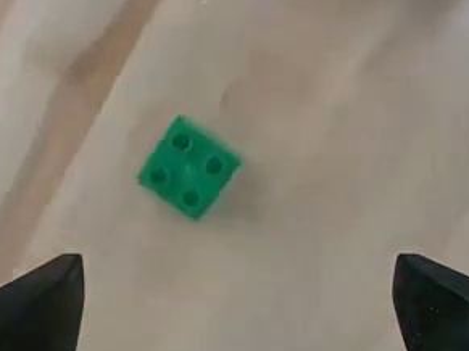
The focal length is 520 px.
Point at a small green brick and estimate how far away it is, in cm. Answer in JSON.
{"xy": [190, 168], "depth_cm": 21.2}
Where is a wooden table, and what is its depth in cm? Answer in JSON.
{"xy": [355, 137], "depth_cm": 22.0}
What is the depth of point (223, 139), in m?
0.23
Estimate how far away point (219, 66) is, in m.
0.22
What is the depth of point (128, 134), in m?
0.23
